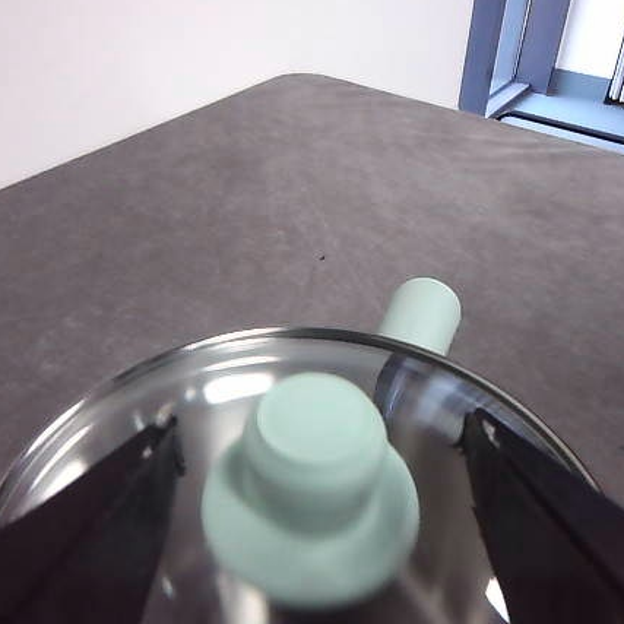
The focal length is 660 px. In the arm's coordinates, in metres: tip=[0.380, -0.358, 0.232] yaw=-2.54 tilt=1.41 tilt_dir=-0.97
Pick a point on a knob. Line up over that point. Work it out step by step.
Knob: pixel (313, 484)
Where the gripper would land: (331, 575)
Error right in the picture ≈ -0.004 m
Error up in the picture ≈ 0.007 m
Picture right, in the arm's axes = (cos(yaw), sin(yaw)) = (cos(-2.54), sin(-2.54)) = (-0.824, -0.566)
Picture up, in the arm's axes = (-sin(yaw), cos(yaw)) = (0.566, -0.824)
Move = error right × picture right + error up × picture up = -0.004 × (-0.824, -0.566) + 0.007 × (0.566, -0.824) = (0.007, -0.004) m
Target = tip + move = (0.380, -0.358) + (0.007, -0.004) = (0.387, -0.362) m
Distance to move = √(0.007² + (-0.004)²) = 0.008 m
Already lined up (within 0.02 m)? 0.008 < 0.02, so yes
